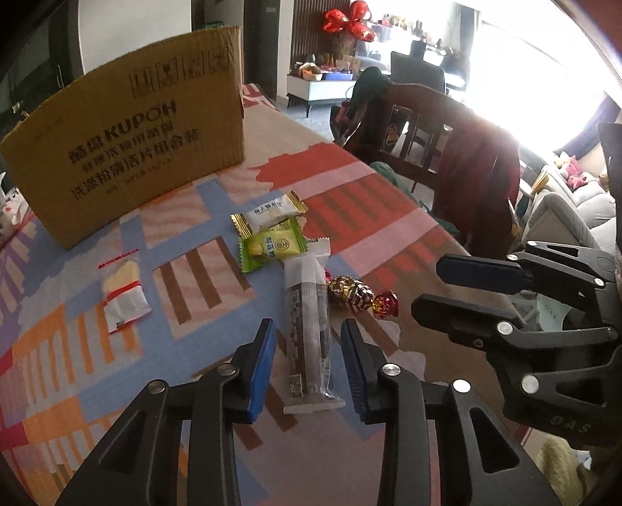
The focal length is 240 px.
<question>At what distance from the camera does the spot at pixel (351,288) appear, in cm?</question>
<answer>13.5 cm</answer>
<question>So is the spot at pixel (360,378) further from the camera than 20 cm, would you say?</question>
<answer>No</answer>
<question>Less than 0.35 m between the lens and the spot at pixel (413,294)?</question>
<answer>Yes</answer>
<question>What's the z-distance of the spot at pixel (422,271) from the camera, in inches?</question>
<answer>6.7 in</answer>
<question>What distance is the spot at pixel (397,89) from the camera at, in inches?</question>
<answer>14.4 in</answer>
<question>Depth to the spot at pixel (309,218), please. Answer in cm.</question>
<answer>19.1 cm</answer>
